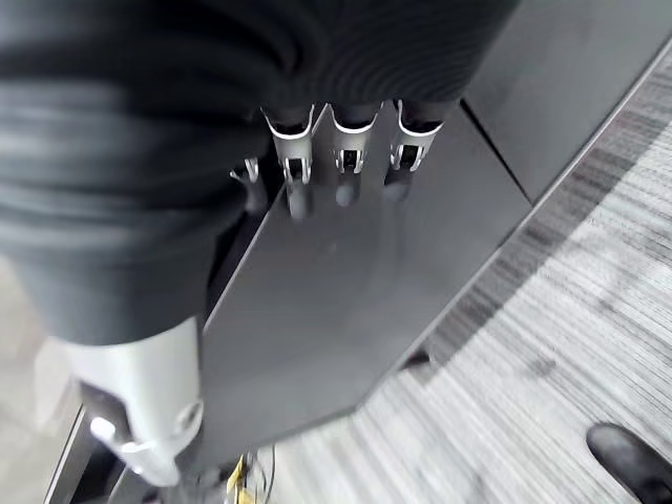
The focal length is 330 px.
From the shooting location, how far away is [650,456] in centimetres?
43.9

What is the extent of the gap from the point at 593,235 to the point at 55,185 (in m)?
0.680

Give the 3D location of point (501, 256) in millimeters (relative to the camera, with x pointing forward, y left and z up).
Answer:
(612, -342, 17)

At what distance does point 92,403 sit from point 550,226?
67.9 centimetres

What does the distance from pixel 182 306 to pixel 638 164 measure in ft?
2.292

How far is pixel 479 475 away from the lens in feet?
1.932

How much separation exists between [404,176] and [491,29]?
0.083m

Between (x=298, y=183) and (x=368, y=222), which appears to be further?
(x=368, y=222)

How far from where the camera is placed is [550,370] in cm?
53.9

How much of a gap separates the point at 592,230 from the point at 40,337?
690 mm

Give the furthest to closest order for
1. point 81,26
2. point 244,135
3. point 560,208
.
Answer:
point 560,208
point 244,135
point 81,26

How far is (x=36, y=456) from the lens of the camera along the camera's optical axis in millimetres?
201

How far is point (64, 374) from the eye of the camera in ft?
0.586

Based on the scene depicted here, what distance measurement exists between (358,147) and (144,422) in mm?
124

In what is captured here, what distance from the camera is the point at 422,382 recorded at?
68.1 centimetres

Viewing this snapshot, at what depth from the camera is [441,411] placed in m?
0.648

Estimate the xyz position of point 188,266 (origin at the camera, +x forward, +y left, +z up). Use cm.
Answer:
(6.5, 2.5, 0.0)

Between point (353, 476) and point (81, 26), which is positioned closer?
point (81, 26)

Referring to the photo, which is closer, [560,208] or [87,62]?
[87,62]

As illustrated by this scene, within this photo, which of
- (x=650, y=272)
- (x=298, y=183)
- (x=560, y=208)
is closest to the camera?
(x=298, y=183)

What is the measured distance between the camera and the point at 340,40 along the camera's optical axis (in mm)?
62

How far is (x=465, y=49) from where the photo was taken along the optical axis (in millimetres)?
70

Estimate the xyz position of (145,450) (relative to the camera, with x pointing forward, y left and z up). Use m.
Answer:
(0.075, 0.039, -0.042)
